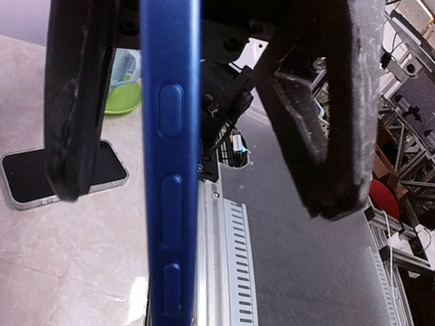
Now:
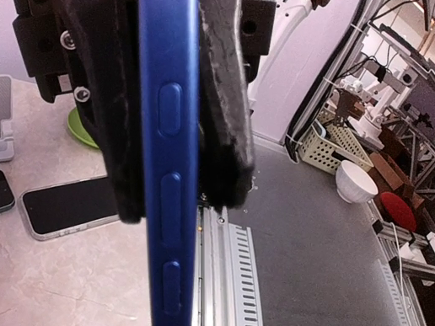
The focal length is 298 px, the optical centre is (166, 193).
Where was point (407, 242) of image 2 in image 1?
[397, 232]
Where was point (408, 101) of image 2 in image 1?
[400, 92]
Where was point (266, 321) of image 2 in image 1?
[261, 305]
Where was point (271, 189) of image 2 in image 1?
[267, 165]
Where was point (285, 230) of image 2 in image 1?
[280, 209]
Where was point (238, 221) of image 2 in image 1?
[234, 196]
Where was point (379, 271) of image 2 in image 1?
[370, 259]
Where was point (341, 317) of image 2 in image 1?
[334, 305]
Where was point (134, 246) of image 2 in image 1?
[123, 218]
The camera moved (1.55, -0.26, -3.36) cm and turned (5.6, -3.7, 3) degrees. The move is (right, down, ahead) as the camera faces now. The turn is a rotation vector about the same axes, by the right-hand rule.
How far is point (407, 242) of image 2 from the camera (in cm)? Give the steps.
In image 1: (397, 232)
Lens distortion: too large to triangulate
Depth ≈ 58.2 cm
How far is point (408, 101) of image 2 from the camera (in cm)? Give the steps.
In image 1: (400, 92)
Lens distortion: too large to triangulate
Depth ≈ 321.1 cm
